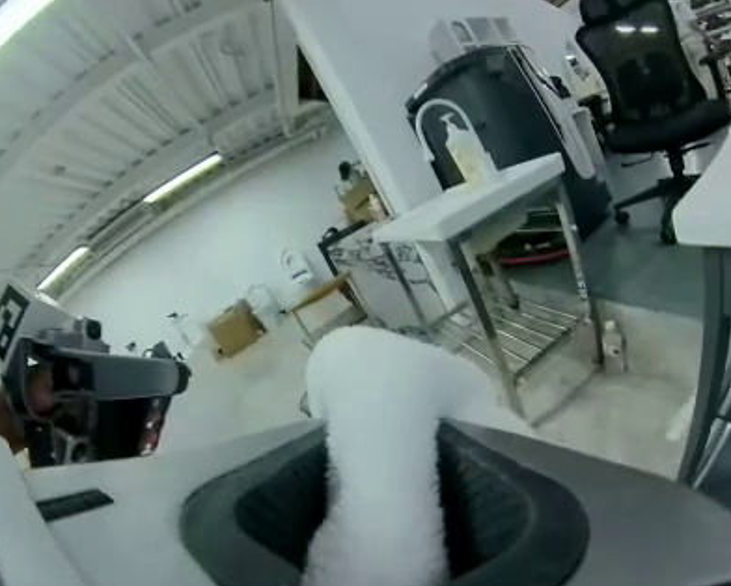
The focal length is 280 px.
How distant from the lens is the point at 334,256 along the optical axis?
163.5 cm

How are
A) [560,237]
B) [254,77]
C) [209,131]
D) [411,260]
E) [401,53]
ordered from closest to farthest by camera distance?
[560,237] < [411,260] < [401,53] < [254,77] < [209,131]

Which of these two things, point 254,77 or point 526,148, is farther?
point 254,77

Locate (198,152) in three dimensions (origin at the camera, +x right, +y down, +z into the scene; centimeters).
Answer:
(-230.7, -189.0, 331.3)

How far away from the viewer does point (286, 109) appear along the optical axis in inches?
136.06

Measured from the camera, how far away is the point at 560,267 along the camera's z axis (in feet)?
3.549

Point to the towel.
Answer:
(379, 433)

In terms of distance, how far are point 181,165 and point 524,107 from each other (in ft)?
13.607

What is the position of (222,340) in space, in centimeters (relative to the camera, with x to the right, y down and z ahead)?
(-234.2, 78.7, 437.3)

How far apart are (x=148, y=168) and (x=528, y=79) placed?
163.55 inches

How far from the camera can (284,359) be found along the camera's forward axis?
3.060 meters

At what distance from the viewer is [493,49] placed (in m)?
0.940

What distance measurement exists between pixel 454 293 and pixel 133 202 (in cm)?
468.7

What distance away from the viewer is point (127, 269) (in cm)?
401.0

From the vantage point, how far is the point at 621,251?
2.969 ft

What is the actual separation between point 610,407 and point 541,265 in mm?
703

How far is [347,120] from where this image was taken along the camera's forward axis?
149.1 cm

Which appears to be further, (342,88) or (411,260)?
(411,260)
